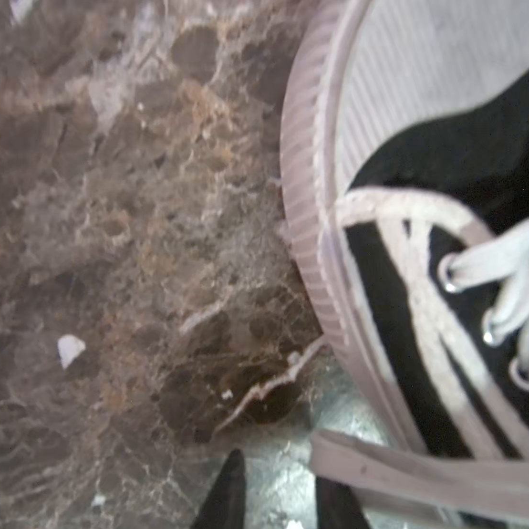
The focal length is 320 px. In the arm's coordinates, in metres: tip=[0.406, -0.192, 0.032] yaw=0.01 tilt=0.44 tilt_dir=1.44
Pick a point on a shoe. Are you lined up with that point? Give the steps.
Shoe: at (515, 287)
Where the gripper would land: (271, 433)
Offset right in the image ≈ 0.057 m
Offset up in the image ≈ 0.050 m
Image right, in the arm's axes = (cos(yaw), sin(yaw)) = (cos(0.01), sin(0.01)) = (1.000, 0.010)
Image up, in the arm's axes = (-sin(yaw), cos(yaw)) = (-0.010, 1.000)
Move = offset right × image right + offset up × image up = 0.057 × (1.000, 0.010) + 0.050 × (-0.010, 1.000) = (0.057, 0.051) m
Target = tip + move = (0.406, -0.192) + (0.057, 0.051) = (0.463, -0.141) m
Length of the move = √(0.057² + 0.051²) = 0.076 m
Lined up (within 0.02 m)? 0.076 ≥ 0.02, so no
